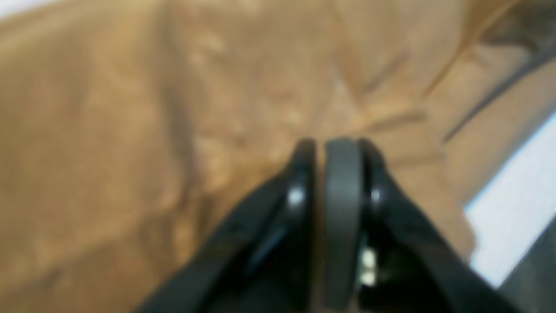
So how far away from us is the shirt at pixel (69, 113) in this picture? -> ~4.7 inches
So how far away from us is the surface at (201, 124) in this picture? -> ~5.2 inches
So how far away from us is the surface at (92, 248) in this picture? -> ~4.6 inches
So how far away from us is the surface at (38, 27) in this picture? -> ~4.8 inches
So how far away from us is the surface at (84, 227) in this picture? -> ~4.6 inches
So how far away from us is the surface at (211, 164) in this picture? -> ~5.1 inches
